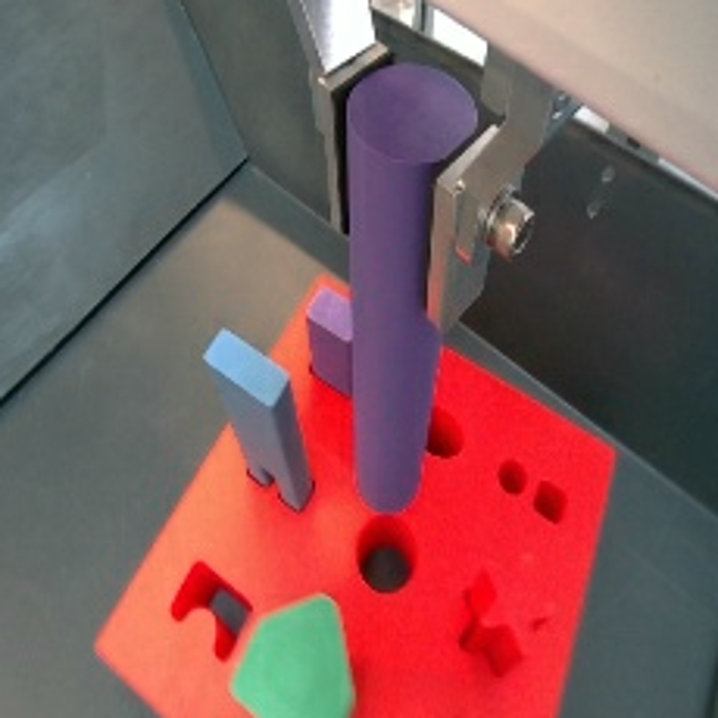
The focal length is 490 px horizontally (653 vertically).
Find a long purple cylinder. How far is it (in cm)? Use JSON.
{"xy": [404, 120], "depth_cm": 12.5}
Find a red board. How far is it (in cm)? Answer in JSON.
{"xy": [510, 504], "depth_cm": 30.2}
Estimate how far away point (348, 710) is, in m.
0.166
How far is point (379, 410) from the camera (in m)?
0.188
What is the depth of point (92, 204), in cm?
41.6
